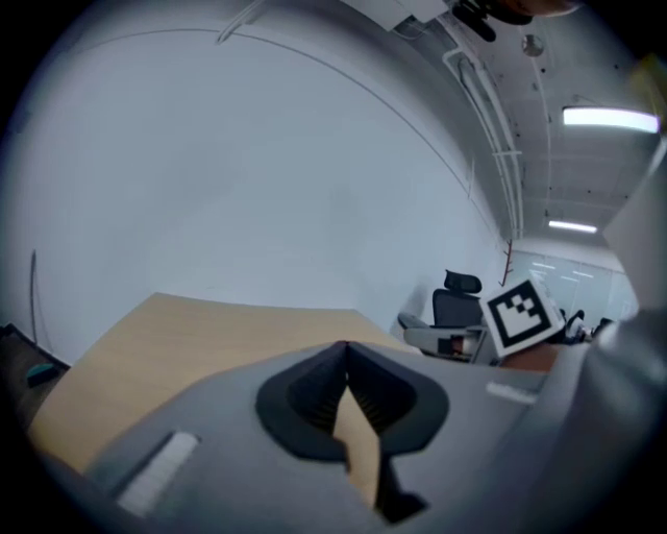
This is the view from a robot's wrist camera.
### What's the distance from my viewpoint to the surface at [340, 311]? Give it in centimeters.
Roughly 82.9 centimeters

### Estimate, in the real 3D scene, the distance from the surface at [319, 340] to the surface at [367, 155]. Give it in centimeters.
Roughly 92.6 centimeters

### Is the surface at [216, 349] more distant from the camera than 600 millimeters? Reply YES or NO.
NO

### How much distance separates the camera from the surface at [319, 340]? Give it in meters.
Roughly 0.512 meters

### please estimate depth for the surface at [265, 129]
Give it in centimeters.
Roughly 50.0 centimeters

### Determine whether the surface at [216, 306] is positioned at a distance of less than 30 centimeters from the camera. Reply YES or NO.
NO

